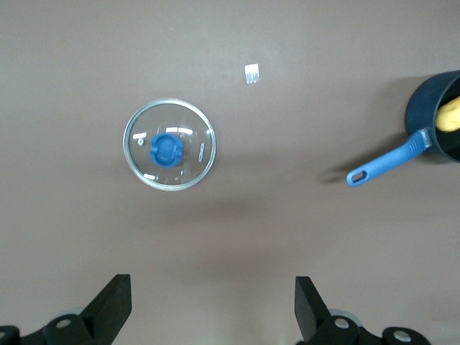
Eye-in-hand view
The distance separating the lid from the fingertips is 0.359 metres.
